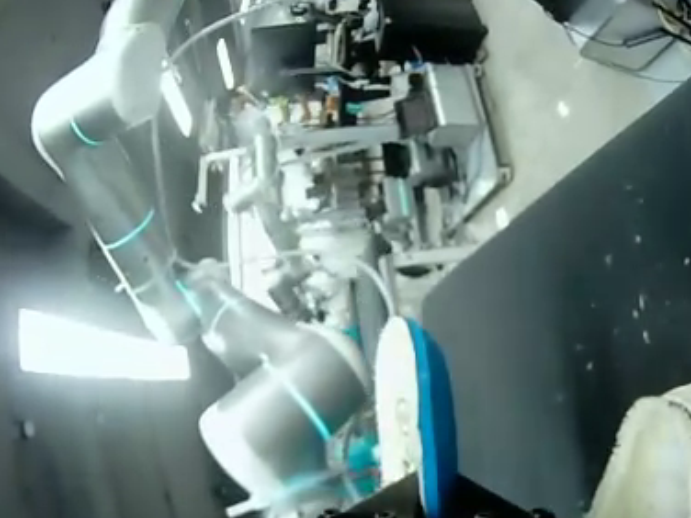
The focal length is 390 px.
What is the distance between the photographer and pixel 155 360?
8.962ft

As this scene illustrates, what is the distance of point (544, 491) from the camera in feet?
0.948

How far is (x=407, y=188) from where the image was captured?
329.6cm

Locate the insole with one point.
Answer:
(419,421)

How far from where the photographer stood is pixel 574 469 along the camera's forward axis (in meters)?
0.243

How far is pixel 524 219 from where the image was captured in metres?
0.317

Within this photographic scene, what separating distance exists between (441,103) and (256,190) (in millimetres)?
1016

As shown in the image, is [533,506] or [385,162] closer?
[533,506]

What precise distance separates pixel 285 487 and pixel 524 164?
1.643 meters

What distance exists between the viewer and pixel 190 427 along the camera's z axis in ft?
14.780

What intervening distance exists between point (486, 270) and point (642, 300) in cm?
23.8

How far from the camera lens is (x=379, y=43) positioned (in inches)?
74.50

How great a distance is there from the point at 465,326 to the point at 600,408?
0.283 m

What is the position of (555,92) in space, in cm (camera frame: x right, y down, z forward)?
(75.3, -69.1, 125.6)

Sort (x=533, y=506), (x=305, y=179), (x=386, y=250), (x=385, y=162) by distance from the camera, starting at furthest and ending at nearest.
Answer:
(x=305, y=179) > (x=385, y=162) > (x=386, y=250) > (x=533, y=506)

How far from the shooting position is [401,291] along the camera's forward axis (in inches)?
56.46

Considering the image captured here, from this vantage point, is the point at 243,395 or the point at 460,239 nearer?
the point at 243,395

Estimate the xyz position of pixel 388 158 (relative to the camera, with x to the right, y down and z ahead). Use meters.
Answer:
(0.250, -0.642, 2.422)
